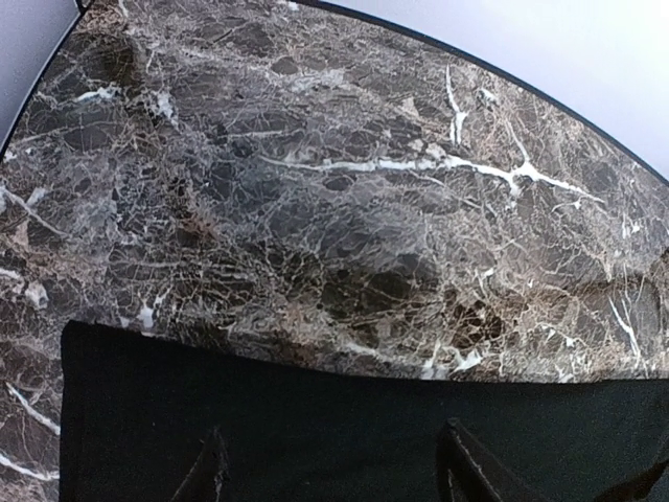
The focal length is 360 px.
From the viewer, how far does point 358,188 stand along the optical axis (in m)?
0.199

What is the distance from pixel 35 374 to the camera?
139 millimetres

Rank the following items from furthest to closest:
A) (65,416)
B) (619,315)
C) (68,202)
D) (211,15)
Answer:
(619,315) > (211,15) > (68,202) > (65,416)

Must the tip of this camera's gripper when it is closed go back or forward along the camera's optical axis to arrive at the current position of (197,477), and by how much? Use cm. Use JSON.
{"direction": "back", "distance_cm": 2.4}

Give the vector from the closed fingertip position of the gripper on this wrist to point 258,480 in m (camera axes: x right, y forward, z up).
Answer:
(-0.036, 0.060, -0.060)

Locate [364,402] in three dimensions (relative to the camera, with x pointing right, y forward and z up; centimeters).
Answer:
(2.0, 17.3, -7.7)

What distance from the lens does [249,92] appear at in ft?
0.647

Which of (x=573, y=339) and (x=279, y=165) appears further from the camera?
(x=573, y=339)

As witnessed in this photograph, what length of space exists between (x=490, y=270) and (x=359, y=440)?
0.128m

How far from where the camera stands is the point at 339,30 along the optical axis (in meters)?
0.223

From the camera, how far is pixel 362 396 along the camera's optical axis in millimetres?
173

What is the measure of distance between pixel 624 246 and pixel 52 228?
436 millimetres

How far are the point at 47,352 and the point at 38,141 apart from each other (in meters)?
0.125

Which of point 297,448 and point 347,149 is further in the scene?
point 347,149

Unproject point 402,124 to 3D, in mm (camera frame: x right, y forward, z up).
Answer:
(49, 216, 81)

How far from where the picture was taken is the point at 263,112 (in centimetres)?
19.7

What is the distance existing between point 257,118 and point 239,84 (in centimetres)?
2.8

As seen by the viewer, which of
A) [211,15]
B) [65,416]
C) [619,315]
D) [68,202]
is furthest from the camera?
[619,315]

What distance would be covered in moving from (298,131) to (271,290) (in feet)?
0.301

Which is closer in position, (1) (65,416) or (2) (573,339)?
(1) (65,416)

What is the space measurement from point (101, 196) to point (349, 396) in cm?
16.9

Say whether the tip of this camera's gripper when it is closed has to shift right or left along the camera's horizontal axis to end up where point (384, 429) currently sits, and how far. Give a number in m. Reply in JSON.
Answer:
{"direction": "right", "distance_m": 0.028}

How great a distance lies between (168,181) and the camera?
6.95 inches

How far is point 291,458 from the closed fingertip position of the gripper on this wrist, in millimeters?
85

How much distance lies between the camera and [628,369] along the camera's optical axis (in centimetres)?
22.7

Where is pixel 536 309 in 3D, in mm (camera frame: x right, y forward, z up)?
(143, 211, -38)

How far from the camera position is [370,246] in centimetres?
19.3
